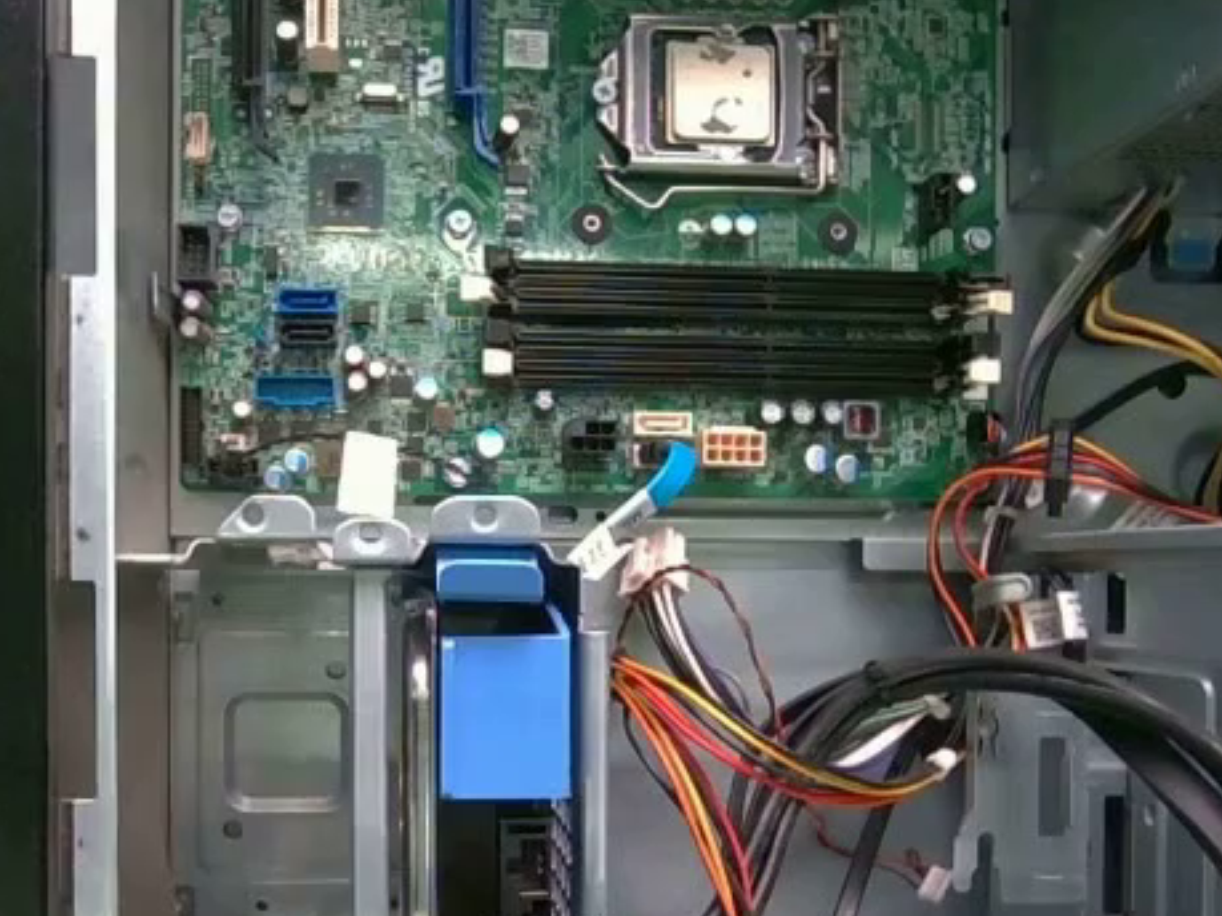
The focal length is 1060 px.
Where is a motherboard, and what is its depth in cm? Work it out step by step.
Location: (549, 209)
Opposite edges: (177, 217), (997, 217)
Span in the image = 997 - 177 = 820 px
Physical span ≈ 24.9 cm
Depth = focal length * physical span / span in the image = 1060 * 24.9 / 820 = 32.2 cm
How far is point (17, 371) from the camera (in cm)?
14.8
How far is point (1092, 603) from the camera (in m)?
0.280
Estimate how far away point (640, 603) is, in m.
0.315
